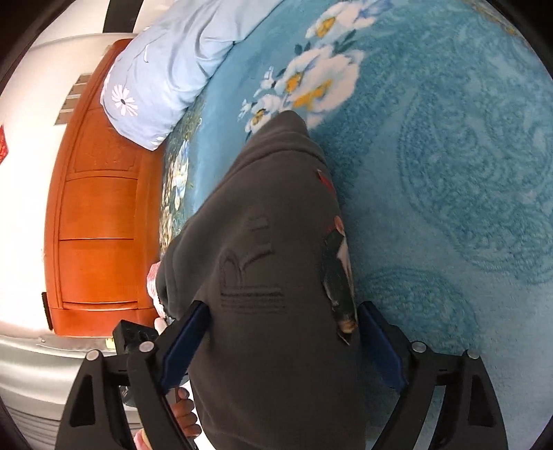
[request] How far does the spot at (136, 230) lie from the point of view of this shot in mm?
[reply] Maybe 742 millimetres.
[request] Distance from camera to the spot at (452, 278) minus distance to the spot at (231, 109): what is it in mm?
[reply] I'd say -202 millimetres.
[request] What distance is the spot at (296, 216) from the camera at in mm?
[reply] 95 millimetres or so.
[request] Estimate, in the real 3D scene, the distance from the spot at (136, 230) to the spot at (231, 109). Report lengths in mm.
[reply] Best guess: 722 millimetres.
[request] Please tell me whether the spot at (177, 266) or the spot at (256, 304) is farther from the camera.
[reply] The more distant is the spot at (177, 266).
